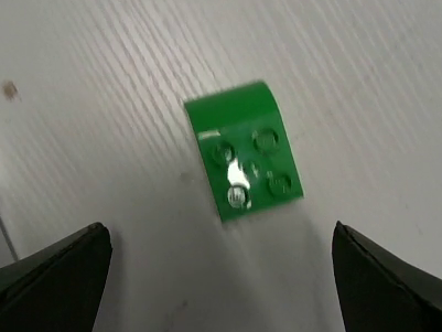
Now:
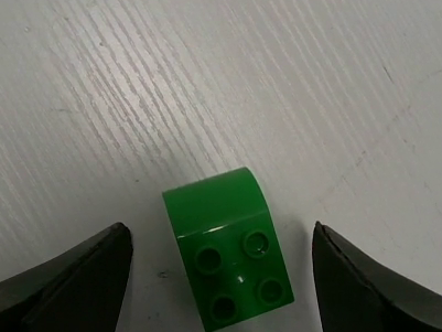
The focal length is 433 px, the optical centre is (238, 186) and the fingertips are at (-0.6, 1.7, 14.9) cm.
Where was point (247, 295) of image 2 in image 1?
[259, 185]
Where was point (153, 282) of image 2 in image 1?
[175, 185]
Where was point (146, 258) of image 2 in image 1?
[167, 165]
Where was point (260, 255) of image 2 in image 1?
[272, 149]
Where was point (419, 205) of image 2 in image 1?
[426, 120]
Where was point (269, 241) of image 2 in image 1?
[280, 139]
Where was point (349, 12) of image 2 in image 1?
out of view
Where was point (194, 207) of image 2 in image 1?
[212, 112]
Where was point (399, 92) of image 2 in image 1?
[406, 11]
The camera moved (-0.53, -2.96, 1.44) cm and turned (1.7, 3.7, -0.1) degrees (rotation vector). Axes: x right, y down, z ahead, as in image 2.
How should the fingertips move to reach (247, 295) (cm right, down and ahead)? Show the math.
In image 1: (259, 185)
Lens distortion: small
Without the rotation = (259, 185) rotated by (-1.7, -3.7, 0.1) degrees = (231, 198)
Disparity in y = 198 − 295 = -97 px
Pixels from centre = 198 − 186 = 12 px
Depth = (focal length × move down − pixels from centre × move ahead) ÷ disparity = (433 × (-2.96) − 12 × 1.44) ÷ (-97) = (-1281.68 − 17.28) ÷ (-97) = -1298.96 ÷ (-97) = 13.4 cm
Right of the camera = (x − centre x) × depth ÷ focal length = (247 − 238) × 13.4 ÷ 433 = 0.3 cm
Down from the camera = (y − centre y) × depth ÷ focal length = (295 − 186) × 13.4 ÷ 433 = 3.4 cm
Offset = (right, down, depth) − fingertips = (0.3, 3.4, 13.4) − (-0.6, 1.7, 14.9) = (0.9, 1.7, -1.5) cm
Between the fingers? yes
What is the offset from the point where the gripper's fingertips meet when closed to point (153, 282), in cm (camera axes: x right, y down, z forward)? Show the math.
In image 1: (175, 185)
Lens distortion: small
Without the rotation = (175, 185) rotated by (-1.7, -3.7, 0.1) degrees = (146, 198)
Disparity in y = 198 − 282 = -84 px
Pixels from centre = 198 − 186 = 12 px
Depth = (focal length × move down − pixels from centre × move ahead) ÷ disparity = (433 × (-2.96) − 12 × 1.44) ÷ (-84) = (-1281.68 − 17.28) ÷ (-84) = -1298.96 ÷ (-84) = 15.5 cm
Right of the camera = (x − centre x) × depth ÷ focal length = (153 − 238) × 15.5 ÷ 433 = -3.0 cm
Down from the camera = (y − centre y) × depth ÷ focal length = (282 − 186) × 15.5 ÷ 433 = 3.4 cm
Offset = (right, down, depth) − fingertips = (-3.0, 3.4, 15.5) − (-0.6, 1.7, 14.9) = (-2.4, 1.7, 0.6) cm
Between the fingers? maybe
